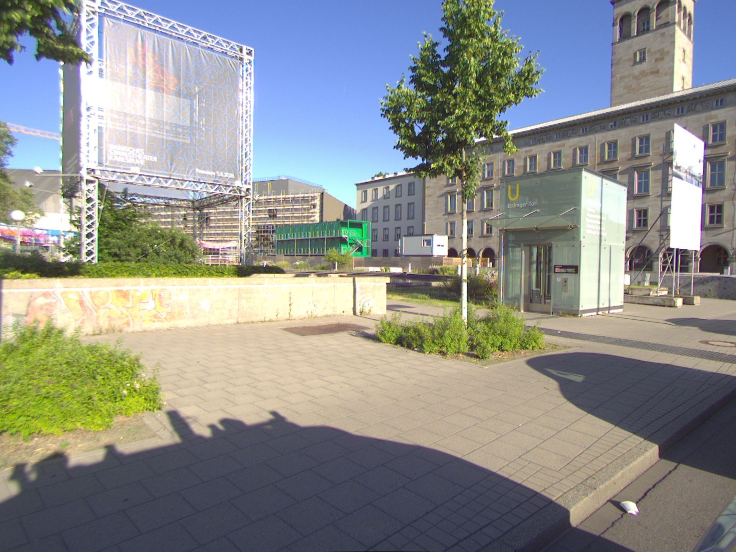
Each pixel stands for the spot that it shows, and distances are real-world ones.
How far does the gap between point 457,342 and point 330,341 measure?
2121 mm

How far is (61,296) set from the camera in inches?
300

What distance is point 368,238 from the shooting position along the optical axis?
78104 mm

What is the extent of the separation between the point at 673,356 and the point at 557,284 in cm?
648

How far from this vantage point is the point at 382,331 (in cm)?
800

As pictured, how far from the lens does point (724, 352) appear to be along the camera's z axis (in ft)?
24.8

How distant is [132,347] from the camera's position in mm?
6824

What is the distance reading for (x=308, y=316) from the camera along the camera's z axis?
1064cm

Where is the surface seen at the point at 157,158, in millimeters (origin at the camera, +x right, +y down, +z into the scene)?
(-6663, -3577, 14638)

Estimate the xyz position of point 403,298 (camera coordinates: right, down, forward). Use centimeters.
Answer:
(134, 82, 1717)

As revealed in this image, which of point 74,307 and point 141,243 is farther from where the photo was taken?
point 141,243

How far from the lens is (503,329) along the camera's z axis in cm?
759

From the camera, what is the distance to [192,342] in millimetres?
7350

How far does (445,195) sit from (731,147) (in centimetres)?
3831

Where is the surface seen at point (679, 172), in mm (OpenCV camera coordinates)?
(11983, -3821, 17140)

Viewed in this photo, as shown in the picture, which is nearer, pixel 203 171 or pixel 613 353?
pixel 613 353

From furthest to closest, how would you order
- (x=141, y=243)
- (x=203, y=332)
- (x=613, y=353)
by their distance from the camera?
(x=141, y=243)
(x=203, y=332)
(x=613, y=353)

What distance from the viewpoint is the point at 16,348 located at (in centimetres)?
467

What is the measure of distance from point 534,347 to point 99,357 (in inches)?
262

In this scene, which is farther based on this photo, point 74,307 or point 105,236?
point 105,236

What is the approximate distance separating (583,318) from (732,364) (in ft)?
18.4

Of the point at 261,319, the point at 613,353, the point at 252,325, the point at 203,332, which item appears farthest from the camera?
the point at 261,319

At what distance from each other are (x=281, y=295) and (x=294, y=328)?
1.36 metres
